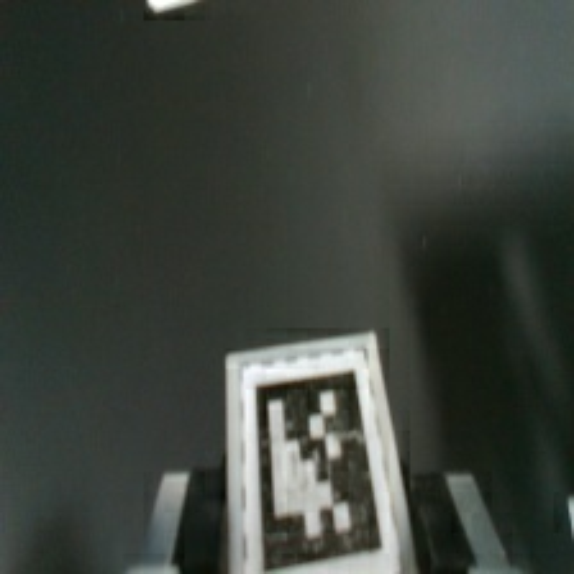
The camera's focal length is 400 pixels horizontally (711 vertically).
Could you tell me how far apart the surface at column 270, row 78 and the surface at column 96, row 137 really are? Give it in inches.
3.4 inches
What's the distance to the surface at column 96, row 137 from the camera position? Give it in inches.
7.8 inches
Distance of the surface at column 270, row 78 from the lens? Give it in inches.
8.3 inches
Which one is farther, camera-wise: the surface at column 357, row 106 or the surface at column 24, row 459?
the surface at column 357, row 106
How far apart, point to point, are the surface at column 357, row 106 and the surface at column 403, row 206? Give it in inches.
1.5 inches
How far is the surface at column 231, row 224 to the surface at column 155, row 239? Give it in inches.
1.5 inches
